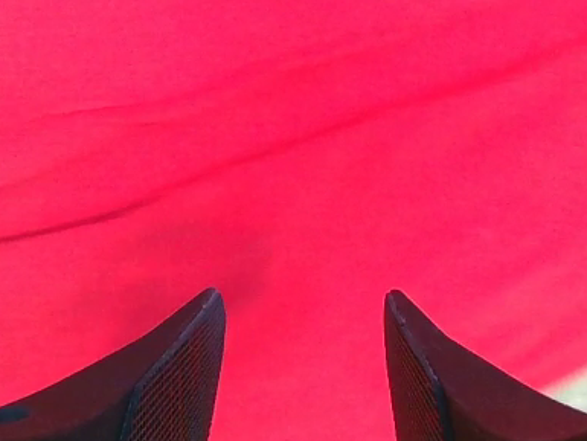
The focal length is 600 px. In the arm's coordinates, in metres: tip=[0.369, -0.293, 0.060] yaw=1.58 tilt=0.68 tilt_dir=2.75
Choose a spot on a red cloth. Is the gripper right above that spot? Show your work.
Red cloth: at (302, 86)
Where the gripper would land: (269, 260)
Offset right in the image ~ 0.009 m
Offset up in the image ~ 0.052 m
Image right, in the arm's axes = (cos(yaw), sin(yaw)) = (cos(1.58), sin(1.58)) = (-0.009, 1.000)
Image up, in the arm's axes = (-sin(yaw), cos(yaw)) = (-1.000, -0.009)
Move = offset right * image right + offset up * image up = 0.009 * (-0.009, 1.000) + 0.052 * (-1.000, -0.009) = (-0.052, 0.009) m
Target = tip + move = (0.369, -0.293) + (-0.052, 0.009) = (0.317, -0.284) m
Length of the move = sqrt((-0.052)**2 + 0.009**2) = 0.053 m
Lined up (within 0.02 m)? 0.053 >= 0.02, so no
